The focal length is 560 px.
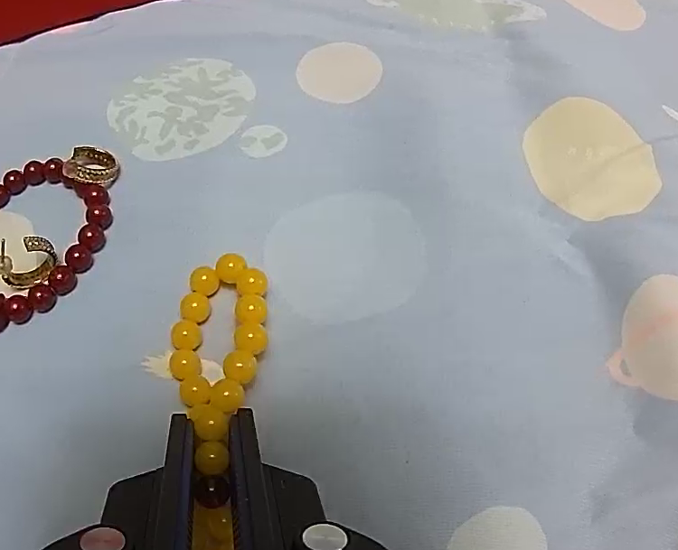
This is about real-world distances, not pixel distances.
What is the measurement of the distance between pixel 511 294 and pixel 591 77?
4.00 inches

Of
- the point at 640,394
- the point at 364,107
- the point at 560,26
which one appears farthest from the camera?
the point at 560,26

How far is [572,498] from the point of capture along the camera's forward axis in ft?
0.377

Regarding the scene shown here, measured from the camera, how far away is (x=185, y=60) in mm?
190

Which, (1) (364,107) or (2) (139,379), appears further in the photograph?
(1) (364,107)

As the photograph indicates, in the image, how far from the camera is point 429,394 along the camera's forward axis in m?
0.128

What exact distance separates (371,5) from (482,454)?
6.70 inches

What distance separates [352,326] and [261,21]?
132 mm

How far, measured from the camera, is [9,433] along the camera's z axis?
0.396 ft

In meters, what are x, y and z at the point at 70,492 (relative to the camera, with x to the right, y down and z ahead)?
(-0.062, 0.052, 0.114)

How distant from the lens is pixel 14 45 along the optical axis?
0.205 meters

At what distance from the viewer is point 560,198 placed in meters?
0.155

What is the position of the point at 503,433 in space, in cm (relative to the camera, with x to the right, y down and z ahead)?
(3.9, 3.6, 12.3)

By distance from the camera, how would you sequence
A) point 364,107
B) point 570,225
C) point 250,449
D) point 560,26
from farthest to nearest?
1. point 560,26
2. point 364,107
3. point 570,225
4. point 250,449

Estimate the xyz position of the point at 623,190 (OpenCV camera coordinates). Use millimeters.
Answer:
(89, -26, 156)

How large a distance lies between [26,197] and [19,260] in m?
0.026

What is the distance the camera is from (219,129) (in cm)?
17.1

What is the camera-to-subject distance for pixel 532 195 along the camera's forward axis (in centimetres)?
15.6

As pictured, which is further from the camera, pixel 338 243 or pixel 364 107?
pixel 364 107

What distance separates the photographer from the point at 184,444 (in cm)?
10.2

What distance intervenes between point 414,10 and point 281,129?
0.084m

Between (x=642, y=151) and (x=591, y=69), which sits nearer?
(x=642, y=151)
